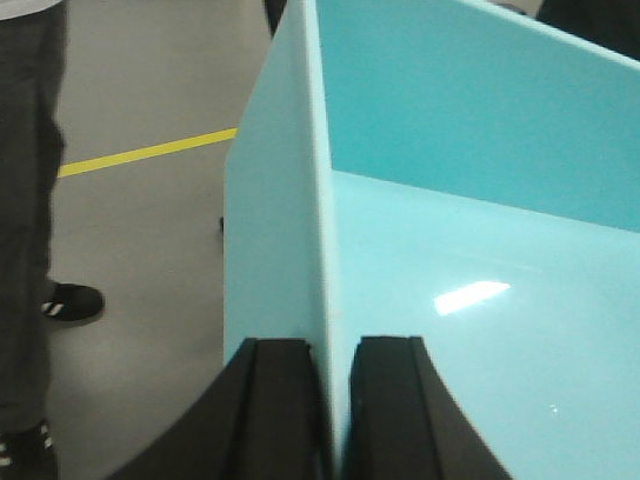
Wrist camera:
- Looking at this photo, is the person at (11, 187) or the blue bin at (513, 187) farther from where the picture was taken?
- It would be the person.
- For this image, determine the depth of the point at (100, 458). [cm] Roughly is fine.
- Close to 118 cm.
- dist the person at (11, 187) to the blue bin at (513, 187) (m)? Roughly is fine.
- Estimated: 0.68 m.
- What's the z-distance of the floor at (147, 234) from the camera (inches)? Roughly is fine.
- It's 63 in away.
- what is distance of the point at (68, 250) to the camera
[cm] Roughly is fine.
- 150 cm or so.
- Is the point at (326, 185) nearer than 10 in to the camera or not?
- Yep.
